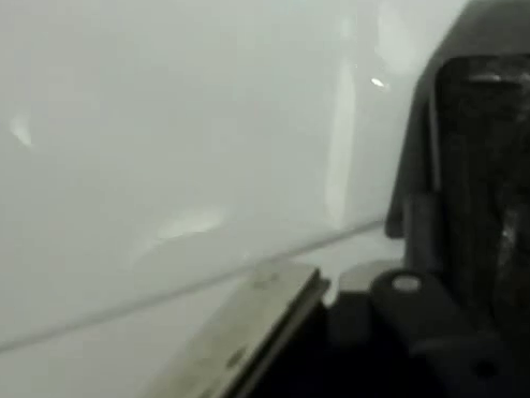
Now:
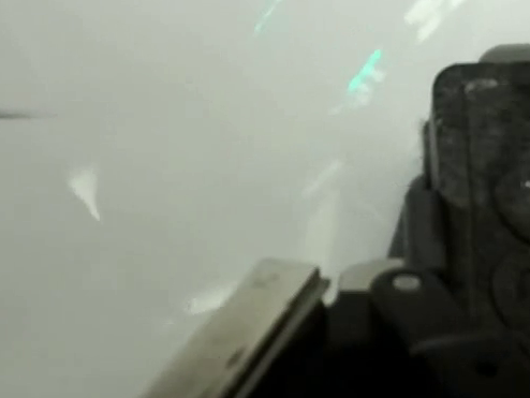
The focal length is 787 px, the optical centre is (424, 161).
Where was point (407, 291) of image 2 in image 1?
on the gripper
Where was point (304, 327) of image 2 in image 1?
on the gripper
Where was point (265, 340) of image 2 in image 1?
on the gripper
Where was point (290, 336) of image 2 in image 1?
on the gripper
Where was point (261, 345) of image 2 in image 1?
on the gripper
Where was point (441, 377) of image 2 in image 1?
on the gripper
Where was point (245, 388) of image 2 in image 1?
on the gripper
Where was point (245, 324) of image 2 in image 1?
on the gripper
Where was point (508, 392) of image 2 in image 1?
on the gripper
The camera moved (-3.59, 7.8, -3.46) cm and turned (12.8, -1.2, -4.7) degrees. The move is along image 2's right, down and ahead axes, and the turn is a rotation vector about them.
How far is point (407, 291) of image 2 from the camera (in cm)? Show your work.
In image 1: it moves with the camera, so can't triangulate
Depth: about 12.1 cm
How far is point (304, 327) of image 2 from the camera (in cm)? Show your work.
In image 1: it moves with the camera, so can't triangulate
Depth: about 11.2 cm
